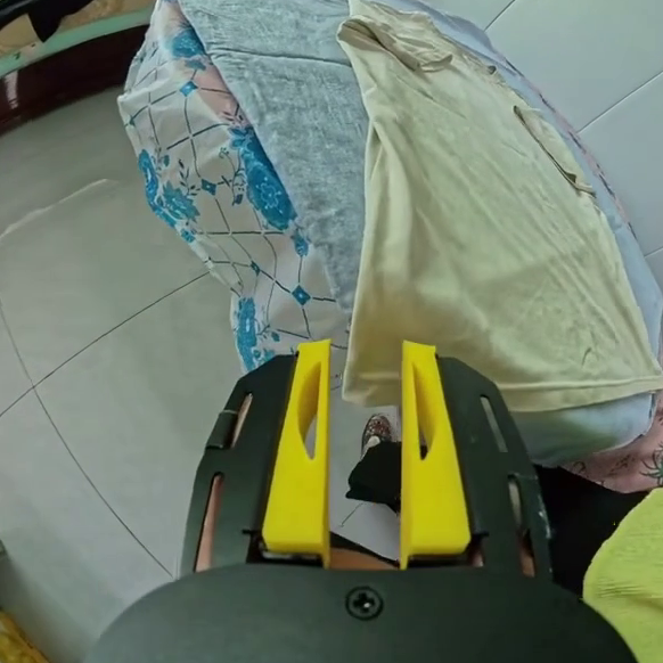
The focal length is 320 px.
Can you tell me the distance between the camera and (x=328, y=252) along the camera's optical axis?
0.703ft

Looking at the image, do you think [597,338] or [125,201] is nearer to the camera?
[597,338]

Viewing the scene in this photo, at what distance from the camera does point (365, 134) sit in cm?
27.5

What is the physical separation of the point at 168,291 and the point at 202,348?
0.252 m

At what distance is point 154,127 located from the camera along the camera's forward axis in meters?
0.246

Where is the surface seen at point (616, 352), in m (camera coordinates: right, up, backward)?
(0.439, -0.025, -0.372)

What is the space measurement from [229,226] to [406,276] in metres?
0.175

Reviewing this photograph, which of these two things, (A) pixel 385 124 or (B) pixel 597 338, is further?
(B) pixel 597 338

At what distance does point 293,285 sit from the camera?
10.46 inches

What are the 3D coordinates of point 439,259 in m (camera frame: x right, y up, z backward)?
(0.086, 0.060, -0.248)

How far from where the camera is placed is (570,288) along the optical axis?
0.353 metres

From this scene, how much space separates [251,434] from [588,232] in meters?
0.685

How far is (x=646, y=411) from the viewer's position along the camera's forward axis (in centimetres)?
37.6

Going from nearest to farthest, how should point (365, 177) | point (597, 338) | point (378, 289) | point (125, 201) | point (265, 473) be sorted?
point (265, 473) < point (378, 289) < point (365, 177) < point (597, 338) < point (125, 201)

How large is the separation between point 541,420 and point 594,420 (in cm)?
11.0

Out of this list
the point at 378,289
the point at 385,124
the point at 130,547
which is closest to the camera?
the point at 378,289

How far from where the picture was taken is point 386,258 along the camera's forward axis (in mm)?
220

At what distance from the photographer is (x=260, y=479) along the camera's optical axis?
72 mm

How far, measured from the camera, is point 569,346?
30.1 centimetres

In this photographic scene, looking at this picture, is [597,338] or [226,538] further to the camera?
[597,338]

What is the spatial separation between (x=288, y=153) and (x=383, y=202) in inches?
3.22

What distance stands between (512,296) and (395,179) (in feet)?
0.510

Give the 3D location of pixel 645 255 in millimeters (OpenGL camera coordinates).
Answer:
(1467, 397, -1035)
